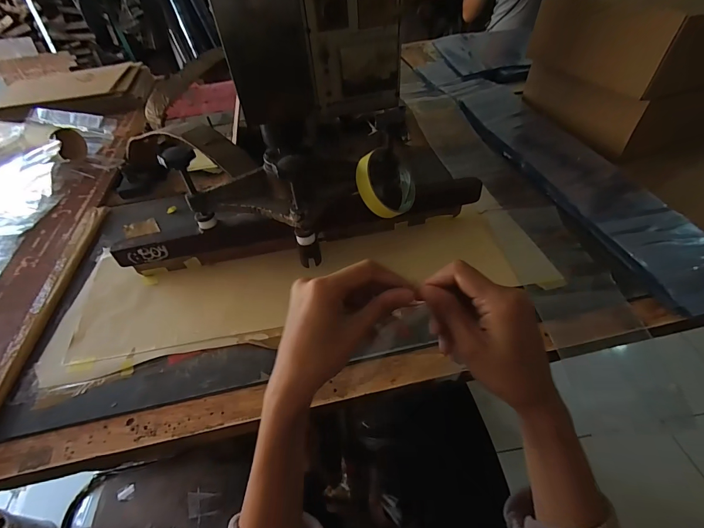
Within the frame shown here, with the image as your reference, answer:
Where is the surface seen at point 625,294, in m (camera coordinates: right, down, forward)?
(0.312, 0.034, 0.388)

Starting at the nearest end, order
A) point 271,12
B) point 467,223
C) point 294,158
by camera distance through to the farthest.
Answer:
point 271,12
point 294,158
point 467,223

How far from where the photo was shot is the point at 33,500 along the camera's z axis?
3.465 feet

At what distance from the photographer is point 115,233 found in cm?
54.5

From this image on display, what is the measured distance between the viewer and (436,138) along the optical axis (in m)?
0.667

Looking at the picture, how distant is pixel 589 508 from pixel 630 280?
0.276 metres

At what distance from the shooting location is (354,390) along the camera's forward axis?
342 millimetres

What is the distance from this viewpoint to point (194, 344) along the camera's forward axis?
0.385 metres

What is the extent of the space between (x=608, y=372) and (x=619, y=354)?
91mm

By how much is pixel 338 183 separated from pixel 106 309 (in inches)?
13.13

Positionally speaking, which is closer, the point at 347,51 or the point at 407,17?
the point at 347,51

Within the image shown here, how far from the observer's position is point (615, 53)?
1.715ft

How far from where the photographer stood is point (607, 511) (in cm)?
23.3

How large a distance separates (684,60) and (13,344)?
3.166 feet

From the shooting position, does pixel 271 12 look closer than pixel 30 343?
Yes

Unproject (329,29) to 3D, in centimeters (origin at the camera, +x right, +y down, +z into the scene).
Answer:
(-3.4, -35.0, 50.8)

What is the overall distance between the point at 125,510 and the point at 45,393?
98.0 centimetres

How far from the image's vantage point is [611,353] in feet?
4.561

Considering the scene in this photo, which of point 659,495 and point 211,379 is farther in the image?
point 659,495

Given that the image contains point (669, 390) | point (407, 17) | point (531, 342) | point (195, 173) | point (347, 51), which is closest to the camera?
point (531, 342)

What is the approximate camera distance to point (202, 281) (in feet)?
1.491

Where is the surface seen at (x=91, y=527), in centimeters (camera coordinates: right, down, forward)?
(-76.7, 77.7, 100.5)

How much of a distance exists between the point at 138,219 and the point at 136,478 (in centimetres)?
97.3
